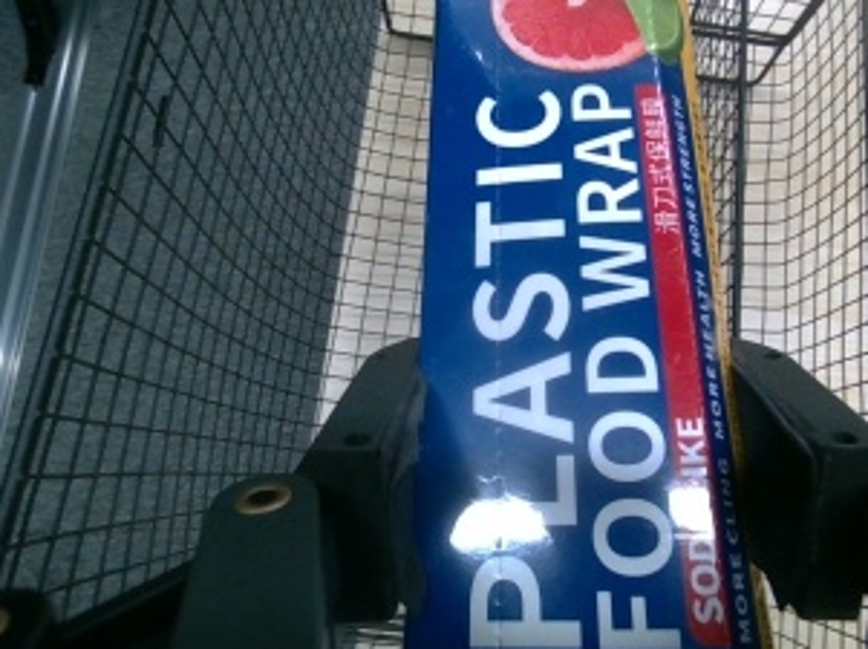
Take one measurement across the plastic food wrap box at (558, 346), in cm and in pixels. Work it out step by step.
Actual size: about 4.1 cm
Opposite edges: (422, 346), (713, 346)
Size in pixels = 713 - 422 = 291 px
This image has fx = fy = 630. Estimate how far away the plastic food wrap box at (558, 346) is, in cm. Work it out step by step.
Depth = focal length * actual size / size in pixels = 630 * 4.1 / 291 = 8.9 cm
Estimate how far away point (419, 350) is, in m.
0.092
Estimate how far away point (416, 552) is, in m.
0.081
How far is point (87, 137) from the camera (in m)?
1.055
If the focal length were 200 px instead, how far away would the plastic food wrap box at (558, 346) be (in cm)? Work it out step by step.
Depth = focal length * actual size / size in pixels = 200 * 4.1 / 291 = 2.8 cm
